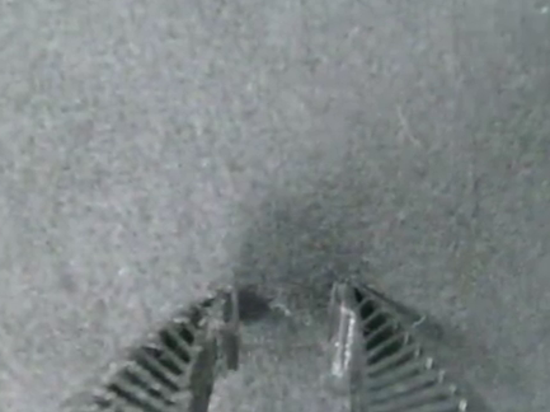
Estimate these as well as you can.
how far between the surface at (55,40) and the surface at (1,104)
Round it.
2 cm

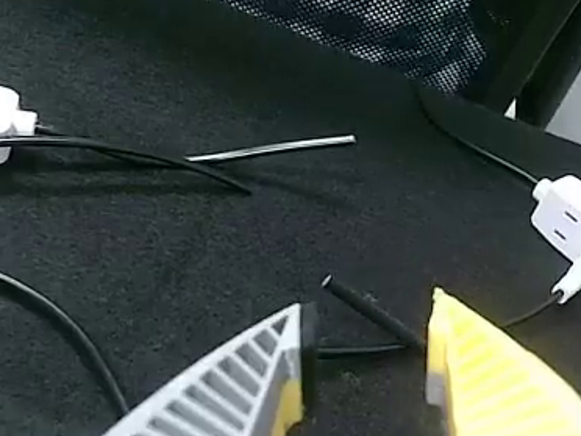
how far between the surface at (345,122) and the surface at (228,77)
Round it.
6 cm

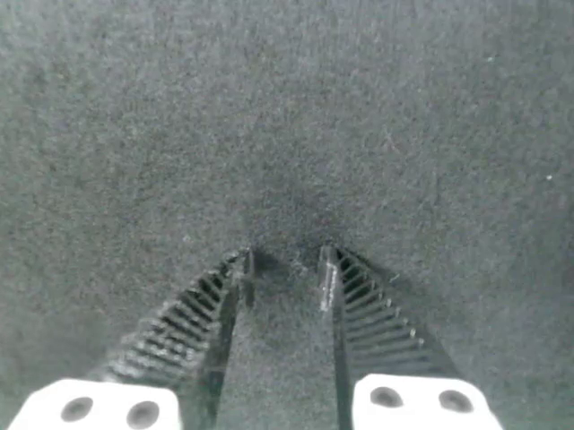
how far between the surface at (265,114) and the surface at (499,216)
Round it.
8 cm

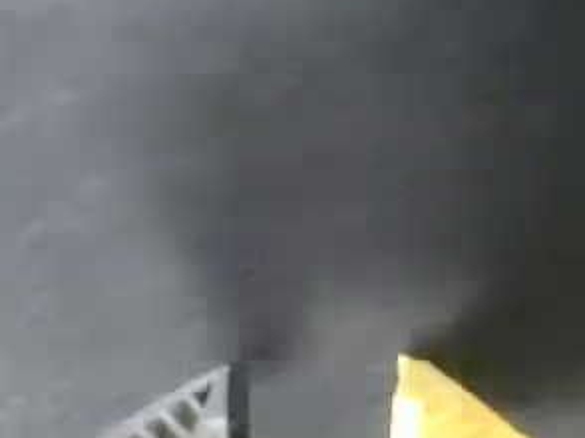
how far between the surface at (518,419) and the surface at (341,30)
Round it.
7 cm

